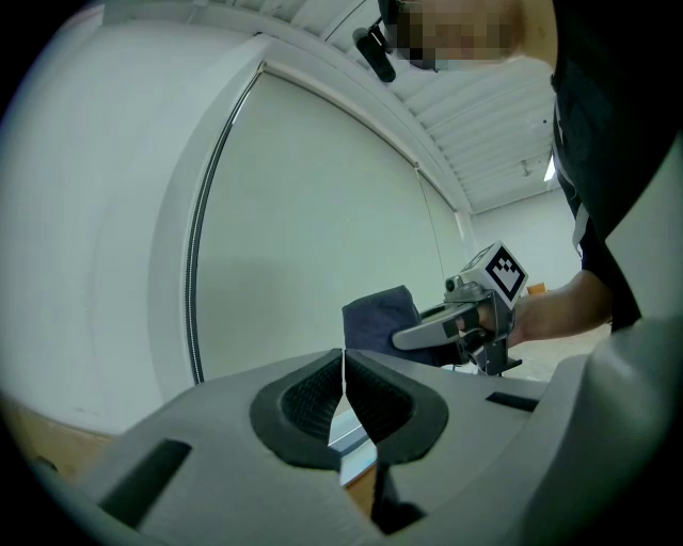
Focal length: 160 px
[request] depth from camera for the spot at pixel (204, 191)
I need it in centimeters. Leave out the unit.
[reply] 36.9
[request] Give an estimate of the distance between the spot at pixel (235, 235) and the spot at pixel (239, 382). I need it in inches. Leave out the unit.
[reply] 18.7
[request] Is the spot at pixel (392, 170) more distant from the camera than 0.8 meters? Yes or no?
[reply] Yes.
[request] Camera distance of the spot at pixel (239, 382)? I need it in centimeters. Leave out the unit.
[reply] 6.1
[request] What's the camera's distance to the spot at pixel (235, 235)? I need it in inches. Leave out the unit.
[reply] 16.6
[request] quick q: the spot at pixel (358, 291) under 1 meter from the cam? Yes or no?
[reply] Yes.
